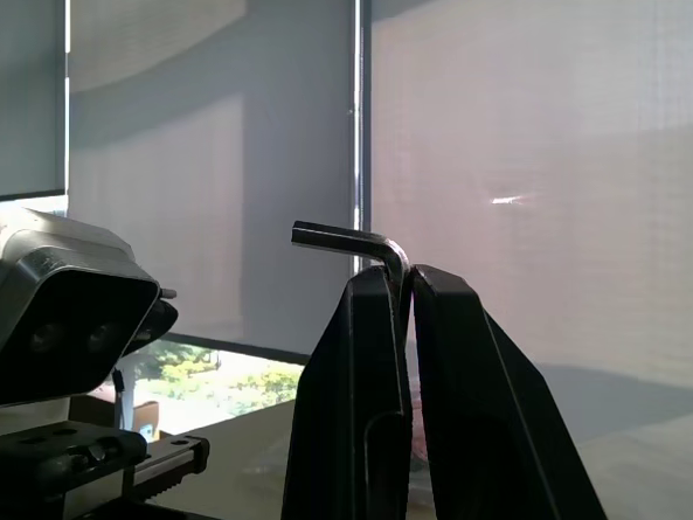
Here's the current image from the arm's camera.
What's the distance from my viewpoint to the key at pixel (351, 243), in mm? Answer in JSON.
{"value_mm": 102}
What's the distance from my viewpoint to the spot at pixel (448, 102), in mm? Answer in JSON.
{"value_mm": 784}
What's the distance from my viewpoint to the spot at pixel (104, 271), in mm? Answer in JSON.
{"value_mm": 119}
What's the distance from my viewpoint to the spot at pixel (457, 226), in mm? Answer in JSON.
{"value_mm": 786}
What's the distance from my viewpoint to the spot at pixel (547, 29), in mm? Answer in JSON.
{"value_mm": 698}
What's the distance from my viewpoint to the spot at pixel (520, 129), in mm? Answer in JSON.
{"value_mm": 728}
